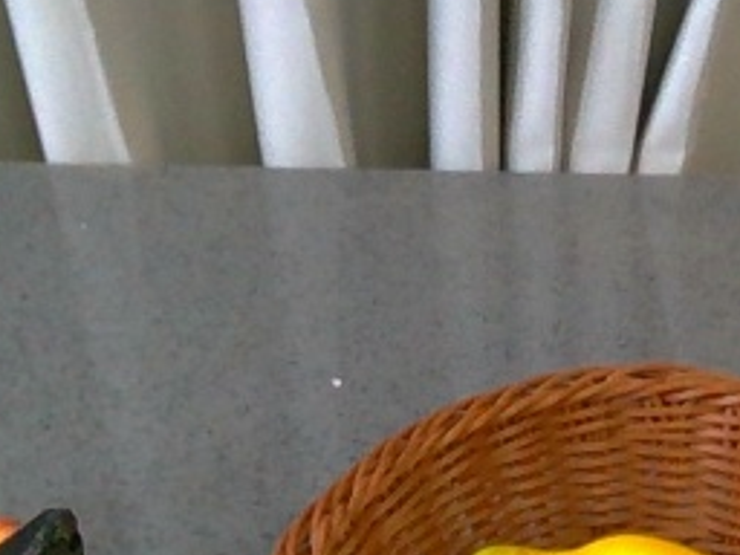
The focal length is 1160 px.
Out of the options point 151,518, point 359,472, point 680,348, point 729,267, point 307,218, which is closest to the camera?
point 359,472

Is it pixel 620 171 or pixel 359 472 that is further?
pixel 620 171

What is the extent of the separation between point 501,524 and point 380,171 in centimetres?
32.7

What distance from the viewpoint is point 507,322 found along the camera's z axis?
0.535m

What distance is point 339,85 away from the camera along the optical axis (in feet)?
2.141

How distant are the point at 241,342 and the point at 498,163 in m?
0.208

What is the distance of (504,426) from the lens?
0.376 m

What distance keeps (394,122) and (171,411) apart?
0.259 m

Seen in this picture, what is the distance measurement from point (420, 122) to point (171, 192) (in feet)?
0.489

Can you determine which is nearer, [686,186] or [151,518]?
[151,518]

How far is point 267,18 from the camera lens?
626mm

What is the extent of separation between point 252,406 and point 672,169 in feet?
0.939

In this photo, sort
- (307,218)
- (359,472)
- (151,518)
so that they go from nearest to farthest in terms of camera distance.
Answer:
1. (359,472)
2. (151,518)
3. (307,218)

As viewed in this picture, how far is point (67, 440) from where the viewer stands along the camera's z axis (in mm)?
484

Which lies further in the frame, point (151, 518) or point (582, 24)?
point (582, 24)

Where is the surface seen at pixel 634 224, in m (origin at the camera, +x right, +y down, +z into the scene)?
(0.141, -0.028, 0.605)

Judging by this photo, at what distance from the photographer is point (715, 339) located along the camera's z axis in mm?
513

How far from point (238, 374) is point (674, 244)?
234 mm

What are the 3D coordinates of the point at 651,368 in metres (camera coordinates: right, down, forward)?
(0.096, 0.031, 0.385)

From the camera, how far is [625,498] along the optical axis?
387 mm

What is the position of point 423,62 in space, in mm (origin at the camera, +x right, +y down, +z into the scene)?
(31, -123, 658)

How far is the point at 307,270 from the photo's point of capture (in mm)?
584

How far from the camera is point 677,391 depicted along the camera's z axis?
1.236 ft
